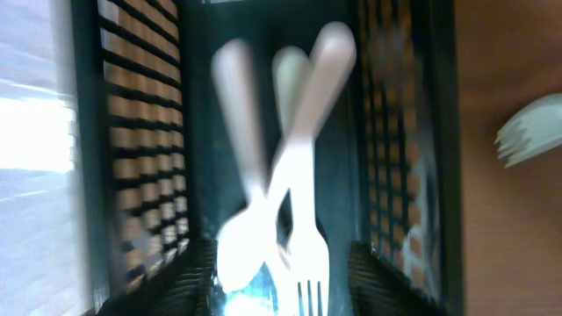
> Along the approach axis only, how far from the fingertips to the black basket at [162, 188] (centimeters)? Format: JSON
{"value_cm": 5.1}
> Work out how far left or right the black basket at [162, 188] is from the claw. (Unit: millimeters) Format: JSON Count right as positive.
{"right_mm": -58}
